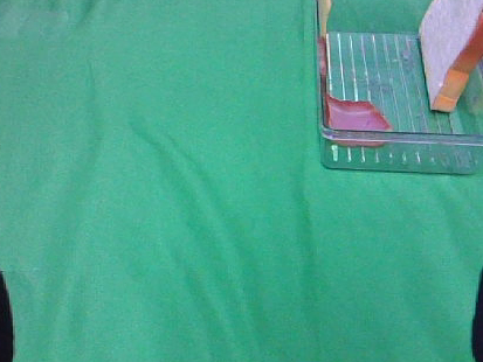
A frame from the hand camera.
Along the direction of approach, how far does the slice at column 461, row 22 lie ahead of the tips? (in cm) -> I'd say 36.3 cm.
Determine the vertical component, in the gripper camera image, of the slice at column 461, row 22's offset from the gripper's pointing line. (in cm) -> You need 0.8 cm up.
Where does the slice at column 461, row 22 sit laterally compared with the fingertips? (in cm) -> I'd say 17.9 cm to the right.
